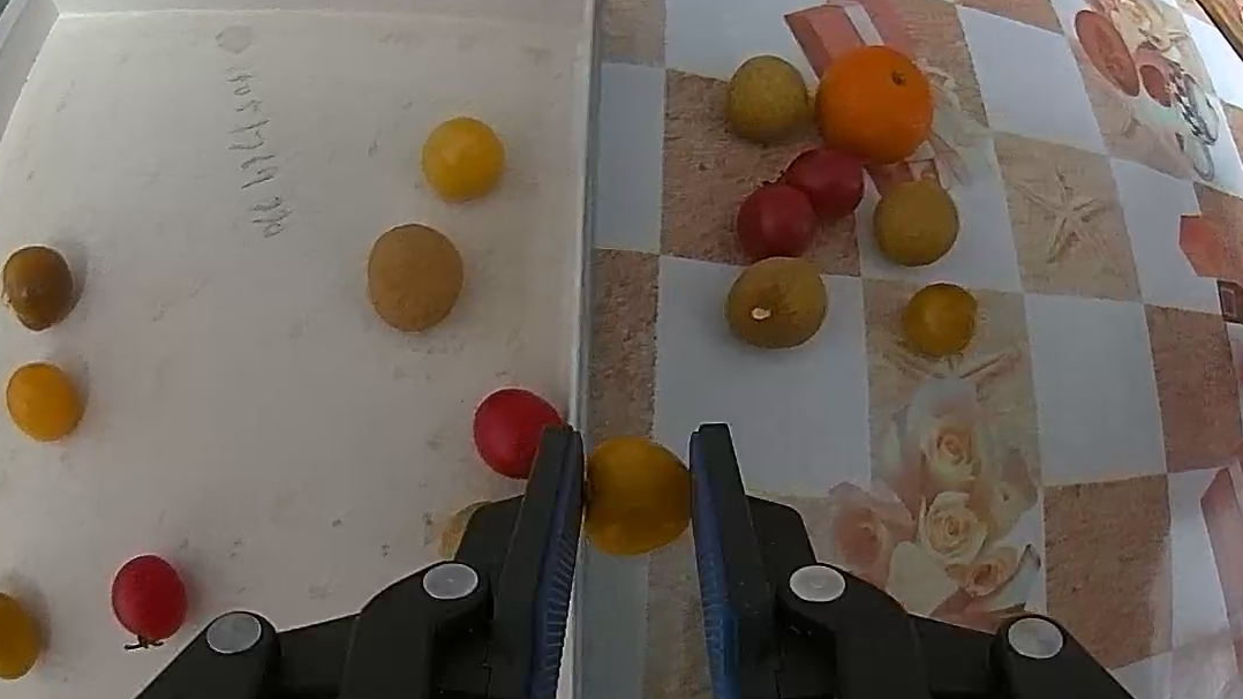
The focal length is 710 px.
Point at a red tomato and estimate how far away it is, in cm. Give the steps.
Location: (513, 428)
Endpoints: (487, 466), (534, 395)
Size in the image = √((534 − 487)² + (466 − 395)²) = 85 px
True size ≈ 2.0 cm
Distance = focal length × true size ÷ size in the image = 710 × 2.0 ÷ 85 = 16.7 cm
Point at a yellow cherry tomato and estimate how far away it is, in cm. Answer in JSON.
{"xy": [634, 497], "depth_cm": 11.3}
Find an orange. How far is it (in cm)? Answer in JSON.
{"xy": [874, 105], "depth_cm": 20.4}
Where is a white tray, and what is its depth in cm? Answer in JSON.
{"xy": [194, 76], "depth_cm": 19.1}
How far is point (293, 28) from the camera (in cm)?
20.4
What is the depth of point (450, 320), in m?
0.179
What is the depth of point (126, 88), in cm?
18.5
